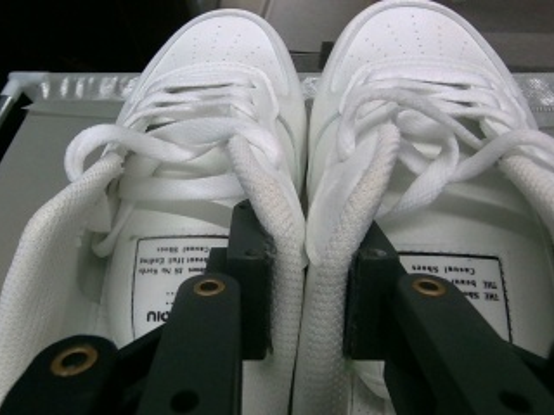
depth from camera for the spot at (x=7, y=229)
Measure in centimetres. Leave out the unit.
24.1
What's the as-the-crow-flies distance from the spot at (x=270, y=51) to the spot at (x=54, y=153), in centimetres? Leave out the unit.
17.8
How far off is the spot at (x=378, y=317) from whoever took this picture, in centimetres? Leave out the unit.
8.1
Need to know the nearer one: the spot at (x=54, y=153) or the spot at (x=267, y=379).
spot at (x=267, y=379)
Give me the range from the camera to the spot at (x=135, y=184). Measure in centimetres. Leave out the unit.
14.4
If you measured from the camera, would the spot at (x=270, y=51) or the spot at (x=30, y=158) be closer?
spot at (x=270, y=51)
